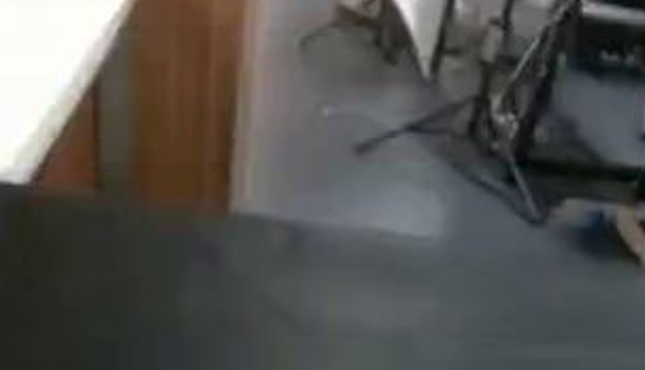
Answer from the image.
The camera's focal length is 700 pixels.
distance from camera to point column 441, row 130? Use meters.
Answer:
2.801 m.
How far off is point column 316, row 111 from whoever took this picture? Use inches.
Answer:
110.9 in.
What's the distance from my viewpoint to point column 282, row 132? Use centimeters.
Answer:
259.3 cm.
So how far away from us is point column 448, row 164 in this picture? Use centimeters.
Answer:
255.7 cm.
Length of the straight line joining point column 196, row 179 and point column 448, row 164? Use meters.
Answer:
1.707 m.
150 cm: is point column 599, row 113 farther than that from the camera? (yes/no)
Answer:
Yes.
